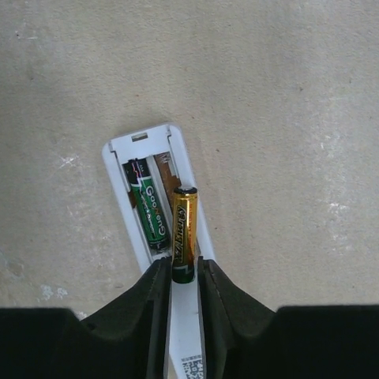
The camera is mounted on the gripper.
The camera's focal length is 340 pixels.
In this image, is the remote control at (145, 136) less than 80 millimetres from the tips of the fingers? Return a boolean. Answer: True
